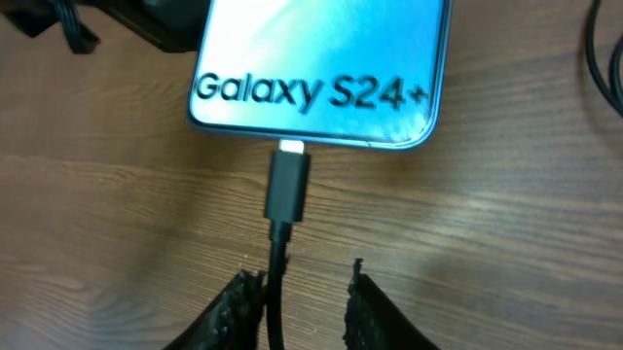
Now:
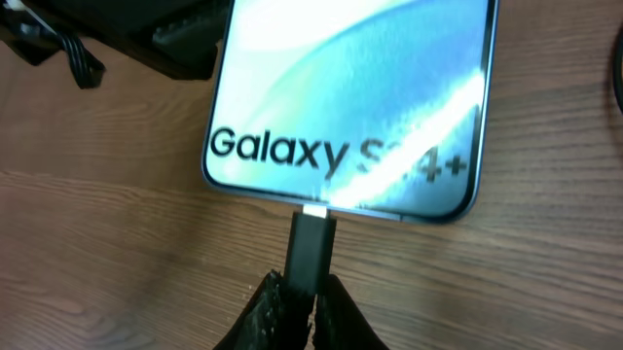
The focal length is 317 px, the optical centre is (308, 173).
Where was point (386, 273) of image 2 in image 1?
[374, 237]
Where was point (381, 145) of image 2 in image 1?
[351, 80]
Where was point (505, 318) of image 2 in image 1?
[483, 273]
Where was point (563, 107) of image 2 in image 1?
[539, 76]
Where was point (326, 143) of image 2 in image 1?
[302, 81]
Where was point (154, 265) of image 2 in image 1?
[152, 240]
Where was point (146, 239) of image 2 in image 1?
[143, 216]
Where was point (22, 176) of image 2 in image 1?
[18, 160]
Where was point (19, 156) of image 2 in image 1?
[14, 140]
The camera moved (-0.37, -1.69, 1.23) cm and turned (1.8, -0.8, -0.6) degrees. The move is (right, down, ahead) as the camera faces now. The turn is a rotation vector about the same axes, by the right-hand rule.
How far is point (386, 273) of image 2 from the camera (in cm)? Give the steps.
In image 1: (374, 237)
Lens distortion: small
Without the rotation = (374, 237) rotated by (-1.8, 0.8, 0.6) degrees = (378, 248)
Parallax in y = 248 - 273 = -25 px
Pixels from centre = 248 - 173 = 75 px
Depth = (focal length * move down - pixels from centre * move ahead) / parallax = (317 * (-1.69) - 75 * 1.23) / (-25) = (-535.73 - 92.25) / (-25) = -627.98 / (-25) = 25.1 cm
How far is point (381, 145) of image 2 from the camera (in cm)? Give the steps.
In image 1: (351, 80)
Lens distortion: small
Without the rotation = (351, 80) rotated by (-1.8, 0.8, 0.6) degrees = (356, 91)
Parallax in y = 91 - 145 = -54 px
Pixels from centre = 91 - 173 = -82 px
Depth = (focal length * move down - pixels from centre * move ahead) / parallax = (317 * (-1.69) - (-82) * 1.23) / (-54) = (-535.73 - (-100.86)) / (-54) = -434.87 / (-54) = 8.1 cm
